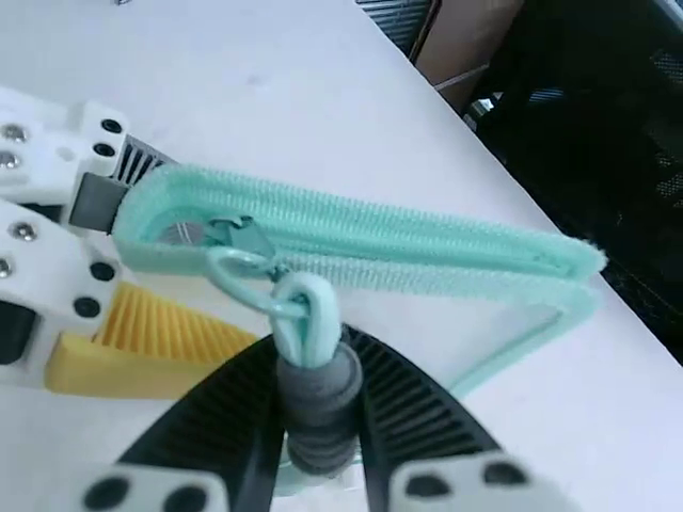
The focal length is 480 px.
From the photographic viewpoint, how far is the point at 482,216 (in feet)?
1.49

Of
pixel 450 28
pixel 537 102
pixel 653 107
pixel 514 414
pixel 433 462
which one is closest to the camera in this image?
pixel 433 462

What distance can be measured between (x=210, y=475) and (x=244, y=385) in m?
0.03

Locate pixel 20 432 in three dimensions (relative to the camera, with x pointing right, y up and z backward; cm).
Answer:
(-17.1, -9.1, -24.9)

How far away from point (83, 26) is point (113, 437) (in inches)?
12.90

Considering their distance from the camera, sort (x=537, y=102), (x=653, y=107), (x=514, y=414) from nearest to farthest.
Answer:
1. (x=514, y=414)
2. (x=653, y=107)
3. (x=537, y=102)

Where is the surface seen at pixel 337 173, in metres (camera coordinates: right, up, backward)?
(-0.012, 0.072, -0.416)

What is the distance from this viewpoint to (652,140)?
0.51 m

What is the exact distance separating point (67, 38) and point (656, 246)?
0.64m

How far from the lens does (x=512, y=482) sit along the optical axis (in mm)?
75

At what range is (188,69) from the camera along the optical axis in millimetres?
410

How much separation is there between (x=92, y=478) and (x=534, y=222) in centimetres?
46.3

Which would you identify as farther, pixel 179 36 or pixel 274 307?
pixel 179 36

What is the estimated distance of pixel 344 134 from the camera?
44.1 centimetres

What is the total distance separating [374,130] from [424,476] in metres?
0.41

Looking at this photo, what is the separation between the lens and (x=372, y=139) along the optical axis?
17.80 inches

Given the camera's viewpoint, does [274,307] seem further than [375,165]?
No

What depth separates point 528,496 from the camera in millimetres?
73

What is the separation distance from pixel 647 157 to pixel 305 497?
0.49 m

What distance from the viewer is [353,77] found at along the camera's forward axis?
1.590 feet

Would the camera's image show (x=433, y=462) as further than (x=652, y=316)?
No

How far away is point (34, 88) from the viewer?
34.9 centimetres

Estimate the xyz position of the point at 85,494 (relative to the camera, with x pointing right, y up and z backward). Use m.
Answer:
(-0.040, -0.035, -0.072)
